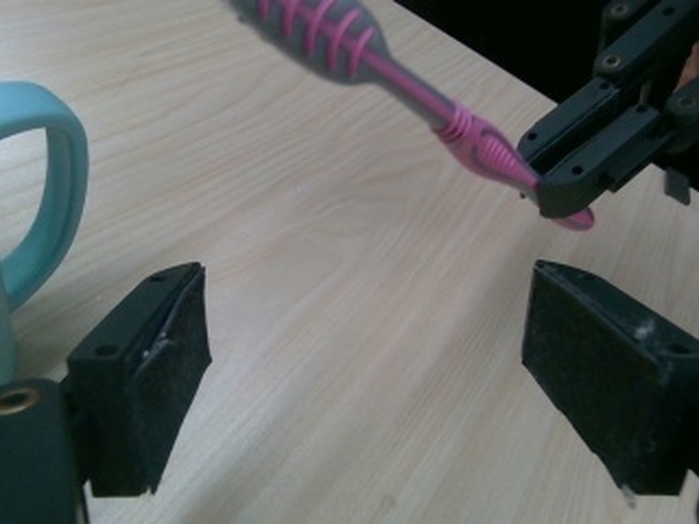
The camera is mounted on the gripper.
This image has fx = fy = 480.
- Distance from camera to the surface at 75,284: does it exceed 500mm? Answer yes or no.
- no
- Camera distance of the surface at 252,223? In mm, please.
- 240mm
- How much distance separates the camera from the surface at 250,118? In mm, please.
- 291mm
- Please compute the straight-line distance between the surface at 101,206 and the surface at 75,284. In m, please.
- 0.045m
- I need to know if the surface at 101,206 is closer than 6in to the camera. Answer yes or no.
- no
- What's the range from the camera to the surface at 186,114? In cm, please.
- 27.5cm
